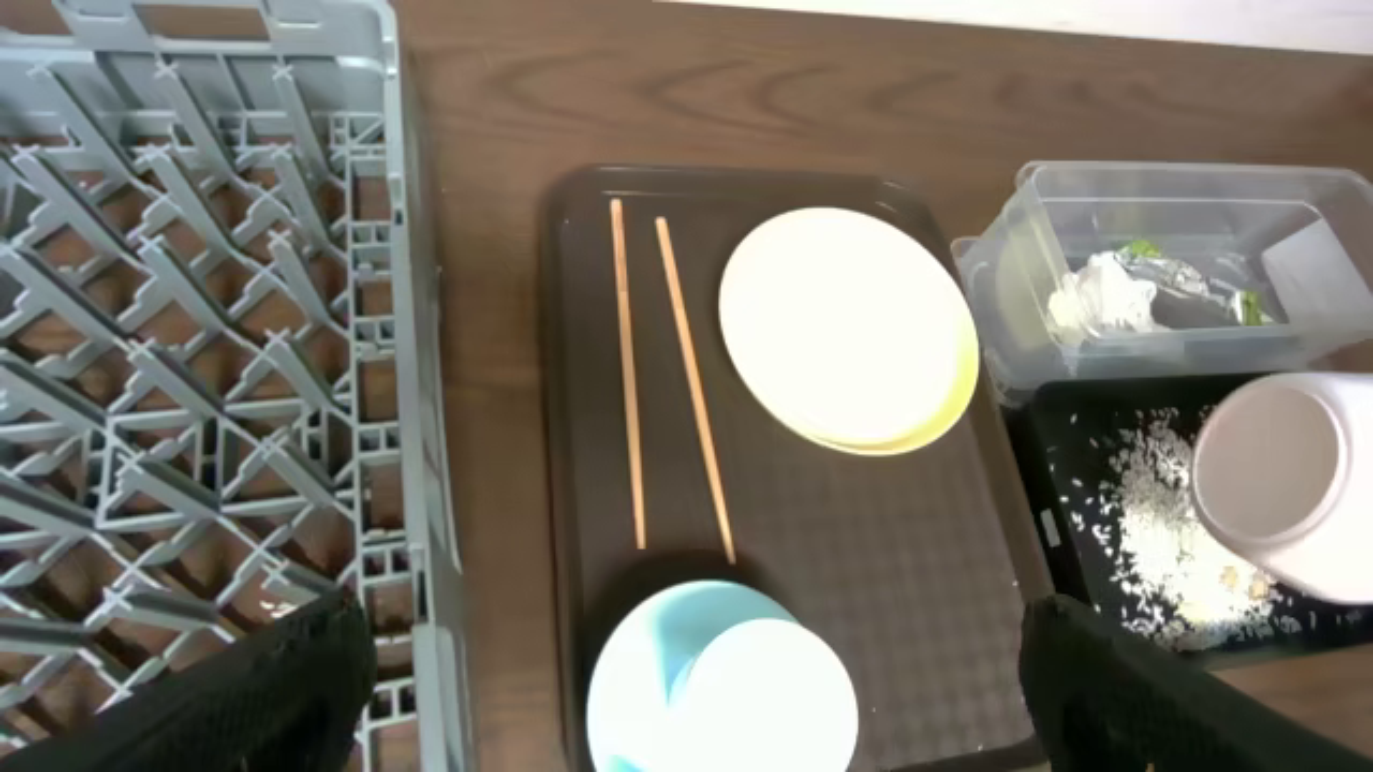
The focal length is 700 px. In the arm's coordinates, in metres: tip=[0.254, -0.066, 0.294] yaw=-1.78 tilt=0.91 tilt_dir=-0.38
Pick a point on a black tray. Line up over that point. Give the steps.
Black tray: pixel (889, 547)
Spot straight below the gripper: (559, 689)
Offset right in the image ≈ 0.193 m
Offset up in the image ≈ 0.083 m
Image right, in the arm's axes = (cos(yaw), sin(yaw)) = (cos(-1.78), sin(-1.78)) = (-0.208, -0.978)
Image up, in the arm's axes = (-sin(yaw), cos(yaw)) = (0.978, -0.208)
Move = offset right * image right + offset up * image up = 0.193 * (-0.208, -0.978) + 0.083 * (0.978, -0.208) = (0.041, -0.206) m
New position = tip + move = (0.254, -0.066) + (0.041, -0.206) = (0.295, -0.272) m
Length of the move = sqrt(0.041^2 + (-0.206)^2) = 0.210 m
Already lined up (within 0.02 m)? 0.210 >= 0.02, so no
